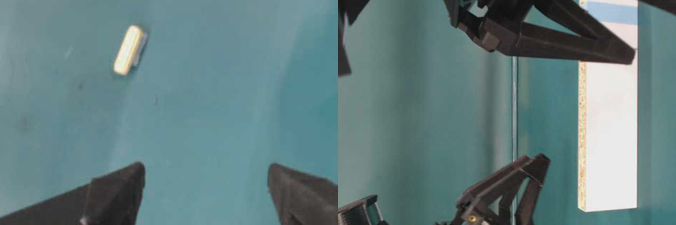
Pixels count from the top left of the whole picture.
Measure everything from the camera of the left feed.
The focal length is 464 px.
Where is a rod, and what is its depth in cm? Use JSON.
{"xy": [129, 49], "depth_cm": 24.1}
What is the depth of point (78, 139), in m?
0.245
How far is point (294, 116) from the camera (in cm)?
25.2
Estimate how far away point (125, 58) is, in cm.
24.1
